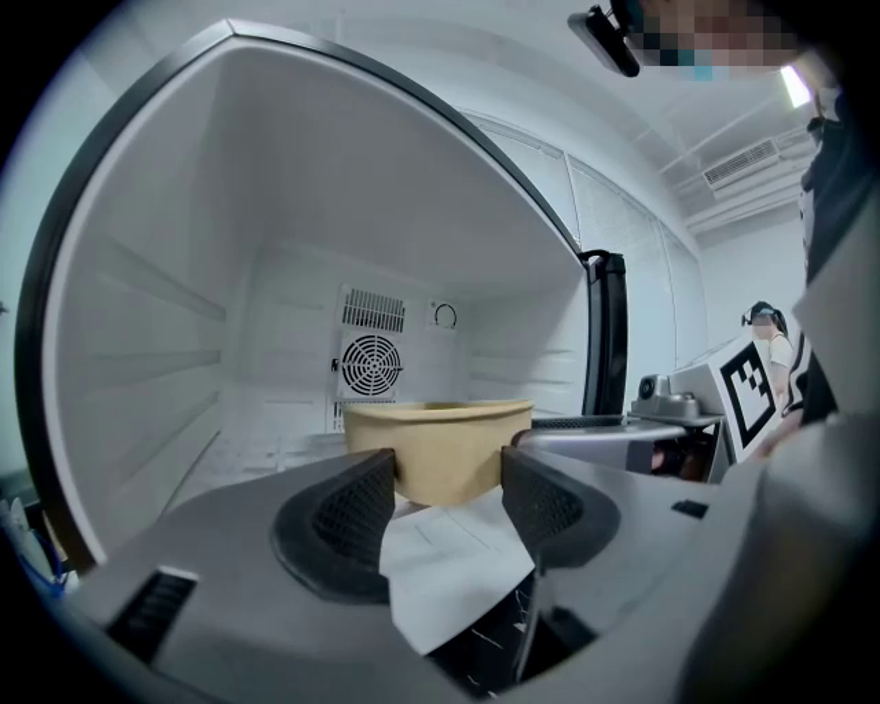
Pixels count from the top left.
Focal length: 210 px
> need width of the round fan grille
0.081 metres.
